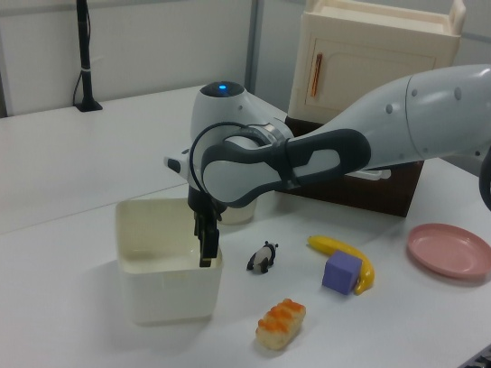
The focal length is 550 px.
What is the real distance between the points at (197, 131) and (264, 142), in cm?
12.3
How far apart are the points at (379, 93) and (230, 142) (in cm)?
21.8
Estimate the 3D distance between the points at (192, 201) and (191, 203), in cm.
0.6
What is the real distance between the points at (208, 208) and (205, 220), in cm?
2.7
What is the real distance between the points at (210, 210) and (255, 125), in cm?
19.3
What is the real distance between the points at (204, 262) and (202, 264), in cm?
0.6
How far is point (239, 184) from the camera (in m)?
0.770
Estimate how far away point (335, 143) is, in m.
0.693
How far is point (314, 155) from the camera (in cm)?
71.0
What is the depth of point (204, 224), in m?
0.981
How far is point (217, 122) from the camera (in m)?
0.848
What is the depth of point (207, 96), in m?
0.837
